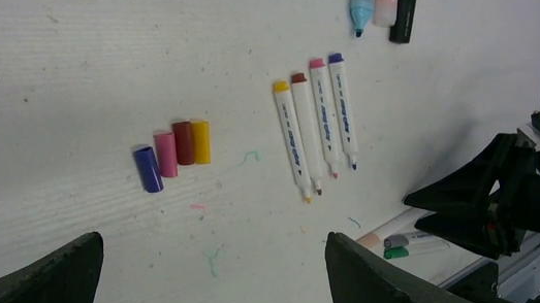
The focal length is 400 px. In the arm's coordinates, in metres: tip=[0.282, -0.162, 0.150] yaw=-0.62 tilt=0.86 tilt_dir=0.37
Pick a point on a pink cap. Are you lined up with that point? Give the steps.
Pink cap: at (165, 141)
Spot straight below the gripper: (111, 180)
Error right in the picture ≈ 0.036 m
Error up in the picture ≈ 0.024 m
Picture right, in the arm's axes = (cos(yaw), sin(yaw)) = (cos(-0.62), sin(-0.62)) = (0.814, -0.581)
Picture up, in the arm's axes = (-sin(yaw), cos(yaw)) = (0.581, 0.814)
Move = error right × picture right + error up × picture up = 0.036 × (0.814, -0.581) + 0.024 × (0.581, 0.814) = (0.043, -0.001) m
Target = tip + move = (0.282, -0.162) + (0.043, -0.001) = (0.325, -0.163) m
Length of the move = √(0.043² + (-0.001)²) = 0.043 m
Lined up (within 0.02 m)? 0.043 ≥ 0.02, so no
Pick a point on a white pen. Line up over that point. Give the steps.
White pen: at (337, 65)
Spot straight below the gripper: (111, 180)
Error right in the picture ≈ 0.200 m
Error up in the picture ≈ 0.086 m
Picture right, in the arm's axes = (cos(yaw), sin(yaw)) = (cos(-0.62), sin(-0.62)) = (0.814, -0.581)
Picture up, in the arm's axes = (-sin(yaw), cos(yaw)) = (0.581, 0.814)
Move = error right × picture right + error up × picture up = 0.200 × (0.814, -0.581) + 0.086 × (0.581, 0.814) = (0.213, -0.046) m
Target = tip + move = (0.282, -0.162) + (0.213, -0.046) = (0.495, -0.208) m
Length of the move = √(0.213² + (-0.046)²) = 0.218 m
Lined up to begin with (within 0.02 m)? 0.218 ≥ 0.02, so no
